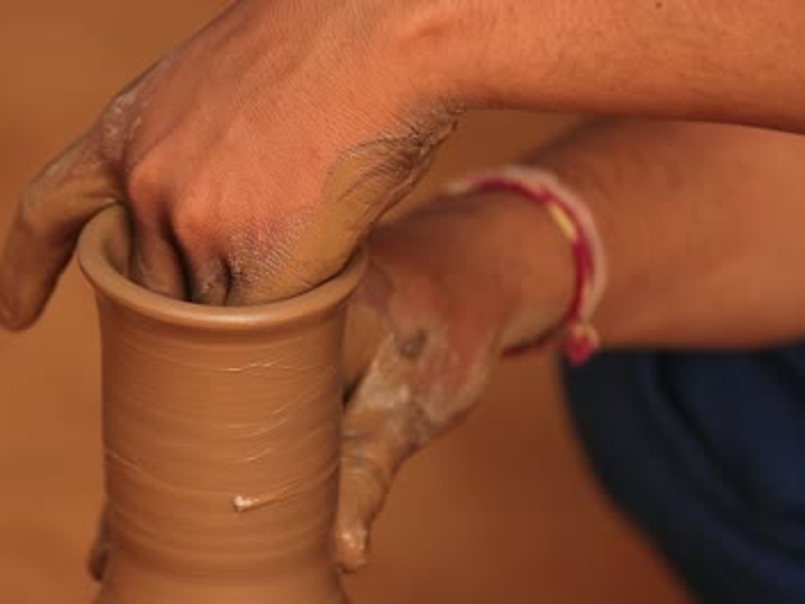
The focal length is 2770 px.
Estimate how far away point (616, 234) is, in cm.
96.0
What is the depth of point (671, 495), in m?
1.087
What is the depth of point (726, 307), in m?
0.989
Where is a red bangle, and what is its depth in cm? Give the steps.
Pixel: (579, 243)
Edge pixels: (520, 165), (598, 348)
Apparent size = sqrt((598 - 520)^2 + (348 - 165)^2) = 199 px
Physical size: about 6.8 cm
Distance from the camera = focal length * physical size / apparent size = 2770 * 6.8 / 199 = 94.7 cm
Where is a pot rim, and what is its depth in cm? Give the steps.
Pixel: (190, 314)
Edge pixels: (78, 261), (341, 303)
Apparent size = sqrt((341 - 78)^2 + (303 - 261)^2) = 266 px
Physical size: about 7.5 cm
Distance from the camera = focal length * physical size / apparent size = 2770 * 7.5 / 266 = 78.1 cm
